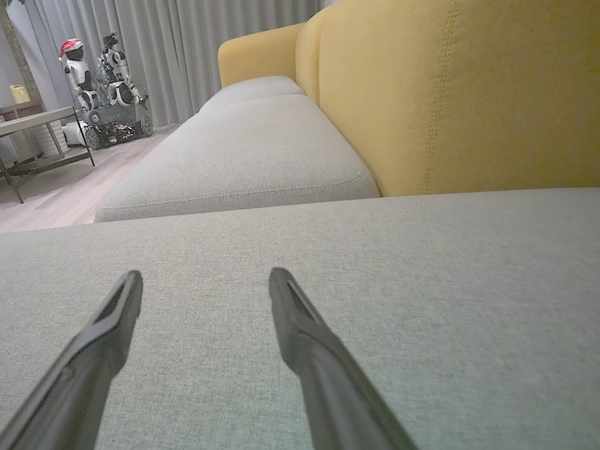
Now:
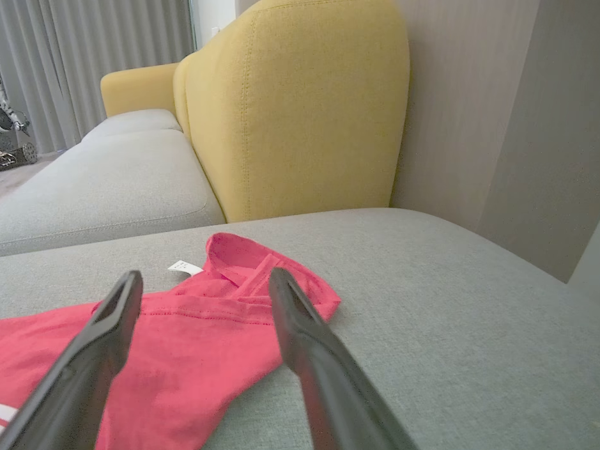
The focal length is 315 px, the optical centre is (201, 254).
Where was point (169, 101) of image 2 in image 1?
[288, 66]
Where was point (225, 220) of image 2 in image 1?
[380, 193]
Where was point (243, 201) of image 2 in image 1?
[421, 170]
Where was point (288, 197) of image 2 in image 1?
[490, 167]
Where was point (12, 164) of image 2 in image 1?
[131, 137]
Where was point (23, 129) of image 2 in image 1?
[142, 103]
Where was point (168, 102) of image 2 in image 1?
[287, 68]
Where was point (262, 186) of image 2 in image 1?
[455, 150]
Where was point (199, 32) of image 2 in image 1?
out of view
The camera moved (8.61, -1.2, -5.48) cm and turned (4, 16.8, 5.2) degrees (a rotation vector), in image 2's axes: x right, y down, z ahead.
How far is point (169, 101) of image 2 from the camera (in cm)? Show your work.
Match in image 1: (288, 66)
Lens distortion: small
With the camera's turn undone = (288, 66) rotated by (-4, -16.8, -5.2) degrees = (177, 97)
Disparity in x = 177 − 169 = 8 px, too small to triangulate
Depth by eye ≈ 259.5 cm
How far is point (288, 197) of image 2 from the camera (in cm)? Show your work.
Match in image 1: (490, 167)
Lens distortion: too large to triangulate
Depth by eye ≈ 56.5 cm
